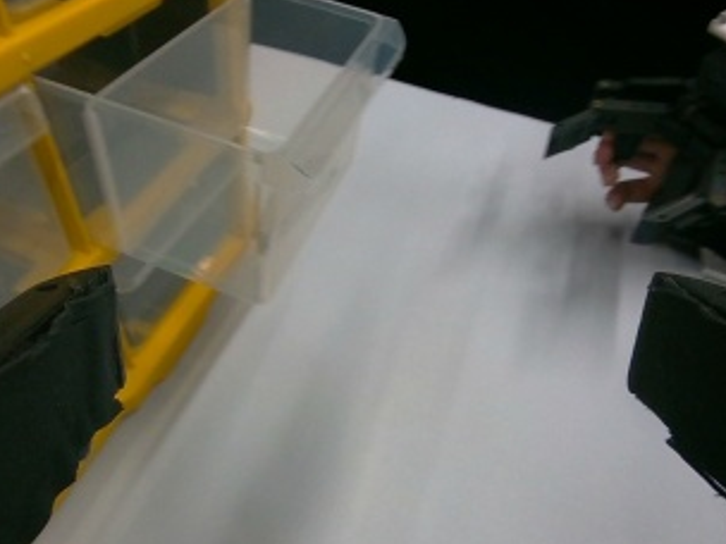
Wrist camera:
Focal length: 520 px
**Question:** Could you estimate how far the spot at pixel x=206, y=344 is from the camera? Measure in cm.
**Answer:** About 33.4 centimetres.

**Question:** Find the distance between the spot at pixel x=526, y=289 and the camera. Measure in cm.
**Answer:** It's roughly 41.0 centimetres from the lens.

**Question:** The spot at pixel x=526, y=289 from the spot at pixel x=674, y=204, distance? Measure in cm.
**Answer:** The distance is about 12.0 centimetres.

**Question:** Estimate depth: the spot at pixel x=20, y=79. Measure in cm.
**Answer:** Somewhere near 15.1 centimetres.

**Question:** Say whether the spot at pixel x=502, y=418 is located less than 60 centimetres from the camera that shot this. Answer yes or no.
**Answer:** yes

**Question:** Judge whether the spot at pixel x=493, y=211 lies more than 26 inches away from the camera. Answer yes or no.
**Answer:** no

